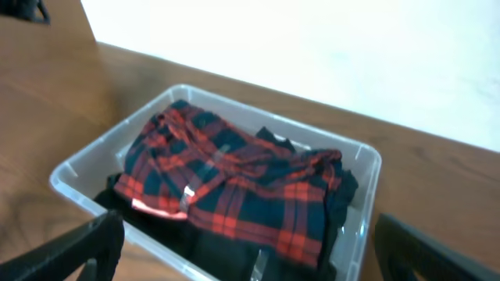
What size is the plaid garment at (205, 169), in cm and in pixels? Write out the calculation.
Actual size ≈ 28.5 cm
Edges: (131, 146), (327, 209)
Size in the image = √((327 - 131)² + (209 - 146)²) = 206 px
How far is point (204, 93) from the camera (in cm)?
47.9
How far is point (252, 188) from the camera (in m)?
0.32
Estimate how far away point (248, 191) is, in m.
0.32
